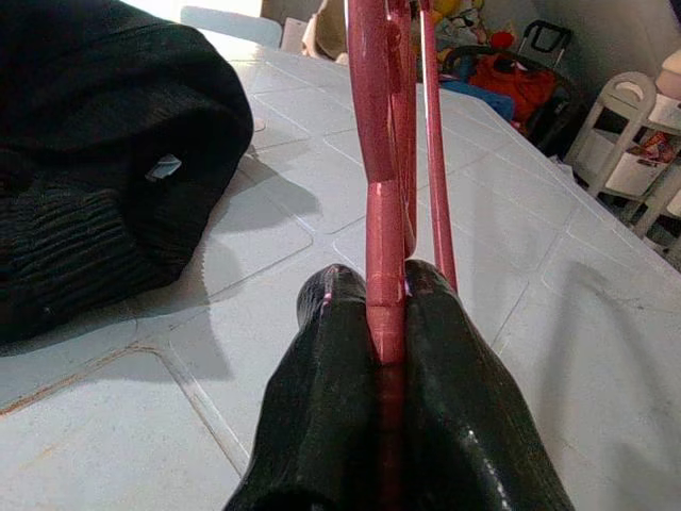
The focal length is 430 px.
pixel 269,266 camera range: 206 millimeters
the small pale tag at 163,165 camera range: 234 millimeters
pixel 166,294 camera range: 173 millimeters
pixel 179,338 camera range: 157 millimeters
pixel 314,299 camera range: 77 millimeters
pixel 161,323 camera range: 160 millimeters
